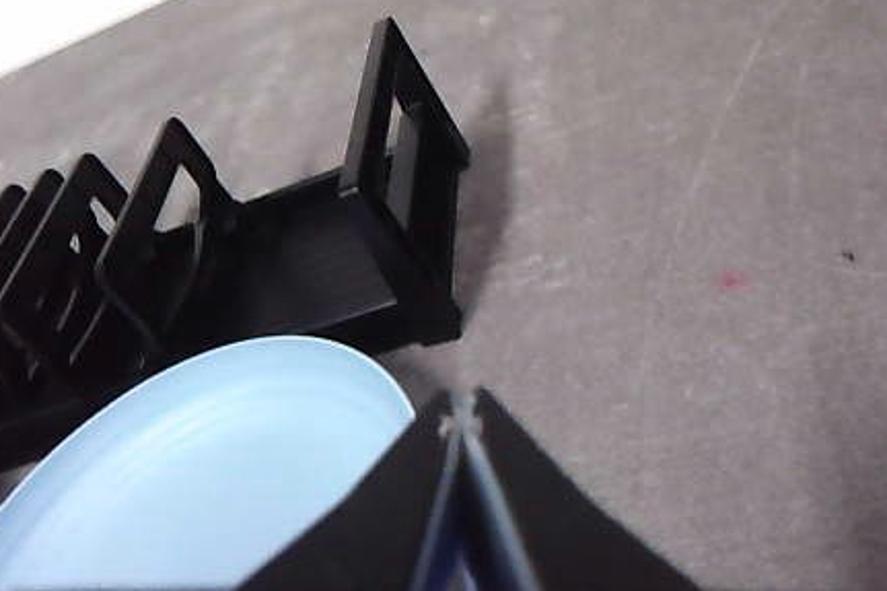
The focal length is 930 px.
Q: Quick one: in the hand's frame, is the round blue plastic plate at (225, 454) up or down from the tool line, and how far?
(A) 137 mm up
(B) 137 mm down
A: B
Q: What's the approach-axis offset to the round blue plastic plate from the fingertips?
(A) 102 mm
(B) 189 mm
A: B
Q: Tell me which way, left or right, the TCP should go for the round blue plastic plate.
(A) right
(B) left
A: B
